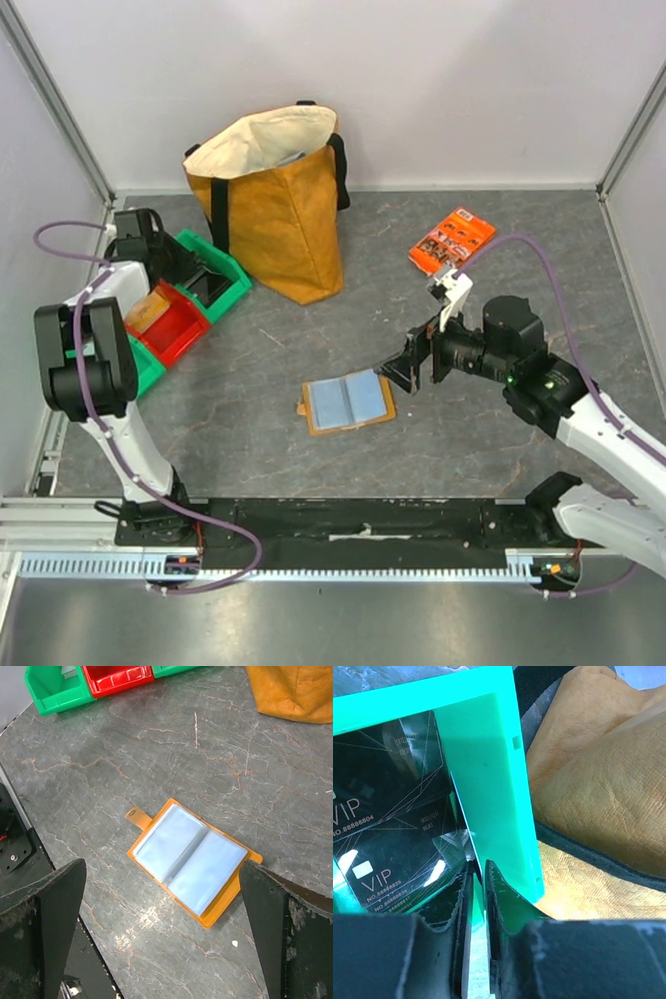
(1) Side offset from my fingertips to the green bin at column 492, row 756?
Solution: Right: 0.7 centimeters
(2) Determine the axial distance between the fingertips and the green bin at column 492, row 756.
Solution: 4.1 centimeters
